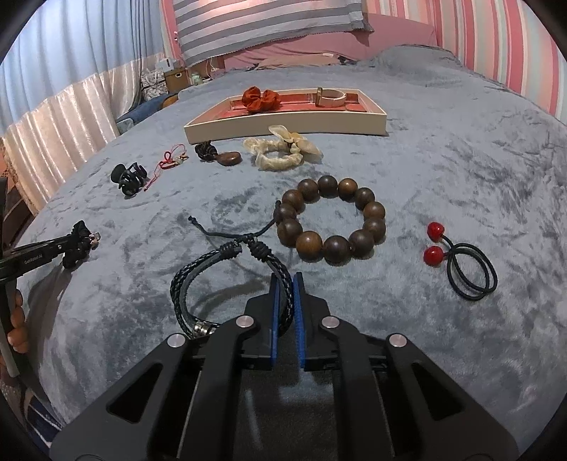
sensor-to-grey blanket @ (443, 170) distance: 21.6cm
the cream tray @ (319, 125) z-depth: 29.9cm
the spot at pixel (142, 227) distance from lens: 19.8cm
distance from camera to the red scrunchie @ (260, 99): 42.6cm
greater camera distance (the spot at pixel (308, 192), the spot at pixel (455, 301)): the spot at pixel (308, 192)
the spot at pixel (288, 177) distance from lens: 22.6cm
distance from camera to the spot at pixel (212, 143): 33.2cm
